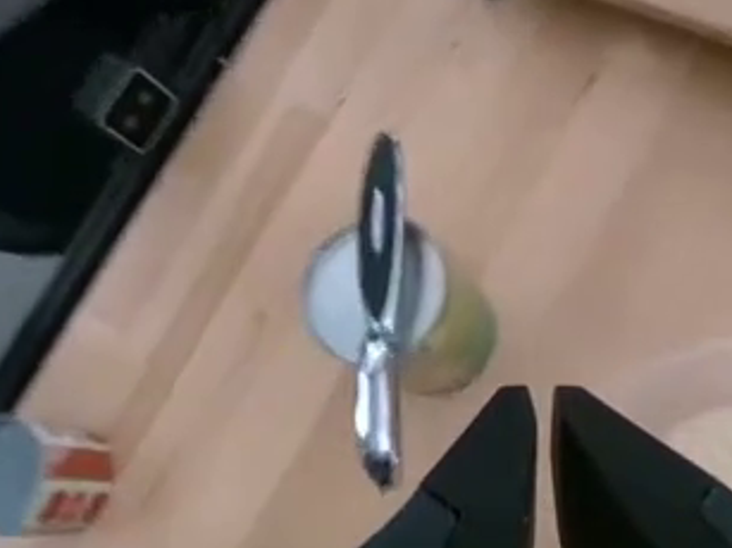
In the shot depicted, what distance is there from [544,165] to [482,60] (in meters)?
0.08

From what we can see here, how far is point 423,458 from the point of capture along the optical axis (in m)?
0.41

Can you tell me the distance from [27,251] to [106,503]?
333 millimetres

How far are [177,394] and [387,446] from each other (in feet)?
0.69

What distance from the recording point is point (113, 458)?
48.4cm

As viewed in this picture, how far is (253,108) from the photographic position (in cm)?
51.8

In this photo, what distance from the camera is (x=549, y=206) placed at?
420 mm

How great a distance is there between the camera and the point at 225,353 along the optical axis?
18.65 inches

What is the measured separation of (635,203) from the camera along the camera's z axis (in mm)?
401

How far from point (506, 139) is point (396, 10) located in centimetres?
12.2

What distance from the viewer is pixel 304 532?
0.42 m

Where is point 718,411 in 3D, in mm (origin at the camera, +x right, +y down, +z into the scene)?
(167, 65, 342)

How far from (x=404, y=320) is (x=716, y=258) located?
174mm

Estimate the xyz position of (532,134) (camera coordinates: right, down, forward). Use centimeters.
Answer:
(9.7, -8.0, 43.6)

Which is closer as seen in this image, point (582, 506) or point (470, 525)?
point (470, 525)

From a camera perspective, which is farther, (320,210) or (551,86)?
(320,210)

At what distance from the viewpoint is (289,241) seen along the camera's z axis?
479 mm

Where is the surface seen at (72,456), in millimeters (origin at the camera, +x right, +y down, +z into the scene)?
(-163, 103, 458)

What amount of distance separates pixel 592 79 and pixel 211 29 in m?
0.26

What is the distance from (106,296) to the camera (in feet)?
1.71

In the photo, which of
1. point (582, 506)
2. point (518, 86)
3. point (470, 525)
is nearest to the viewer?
point (470, 525)

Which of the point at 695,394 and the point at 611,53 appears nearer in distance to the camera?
the point at 695,394

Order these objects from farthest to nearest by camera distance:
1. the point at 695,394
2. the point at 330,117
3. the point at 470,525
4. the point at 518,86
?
1. the point at 330,117
2. the point at 518,86
3. the point at 695,394
4. the point at 470,525
